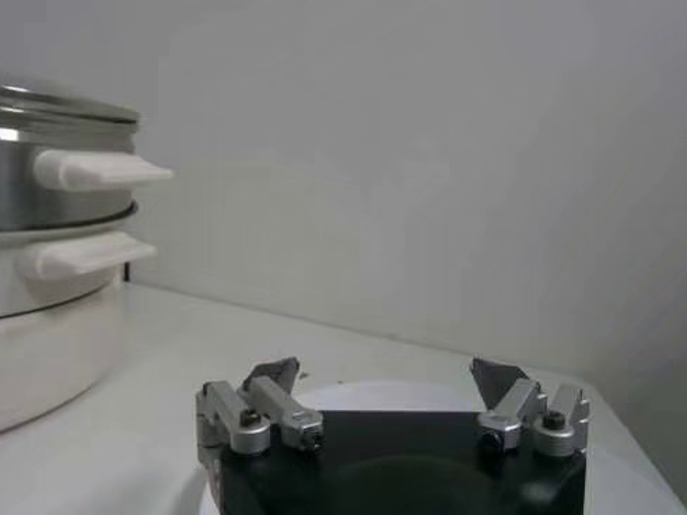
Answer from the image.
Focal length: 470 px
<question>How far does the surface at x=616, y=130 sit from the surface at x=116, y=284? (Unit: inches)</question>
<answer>20.8</answer>
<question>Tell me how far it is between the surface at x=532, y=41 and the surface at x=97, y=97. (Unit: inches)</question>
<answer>21.9</answer>
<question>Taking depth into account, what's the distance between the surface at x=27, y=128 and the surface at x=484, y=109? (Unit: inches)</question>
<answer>16.9</answer>
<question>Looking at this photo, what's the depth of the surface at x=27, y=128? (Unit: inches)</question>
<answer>11.0</answer>
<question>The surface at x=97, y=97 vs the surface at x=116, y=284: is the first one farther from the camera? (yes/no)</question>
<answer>yes</answer>
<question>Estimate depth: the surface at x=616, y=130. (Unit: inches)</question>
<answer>19.3</answer>
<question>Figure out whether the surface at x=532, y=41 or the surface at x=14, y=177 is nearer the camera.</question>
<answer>surface at x=14, y=177</answer>
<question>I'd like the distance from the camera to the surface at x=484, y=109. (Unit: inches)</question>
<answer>20.4</answer>
